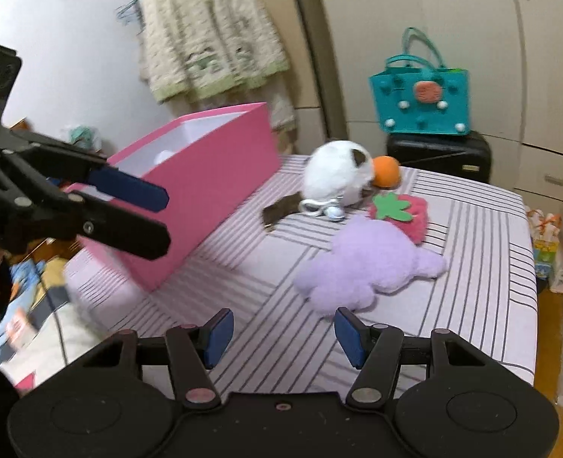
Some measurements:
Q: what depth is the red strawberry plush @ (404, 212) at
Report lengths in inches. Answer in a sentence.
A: The red strawberry plush @ (404, 212) appears at a camera distance of 9.4 inches.
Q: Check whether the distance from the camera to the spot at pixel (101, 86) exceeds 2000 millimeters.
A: No.
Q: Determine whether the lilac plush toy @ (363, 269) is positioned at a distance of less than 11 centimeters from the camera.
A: No.
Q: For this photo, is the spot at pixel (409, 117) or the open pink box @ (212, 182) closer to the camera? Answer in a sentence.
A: Looking at the spot at pixel (409, 117) and the open pink box @ (212, 182), what sits nearer the lens is the open pink box @ (212, 182).
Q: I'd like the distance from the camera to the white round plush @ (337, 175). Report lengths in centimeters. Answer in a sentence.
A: Looking through the camera, the white round plush @ (337, 175) is about 28.3 centimeters away.
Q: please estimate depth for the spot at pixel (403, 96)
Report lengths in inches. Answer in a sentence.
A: From the lens, the spot at pixel (403, 96) is about 28.7 inches away.
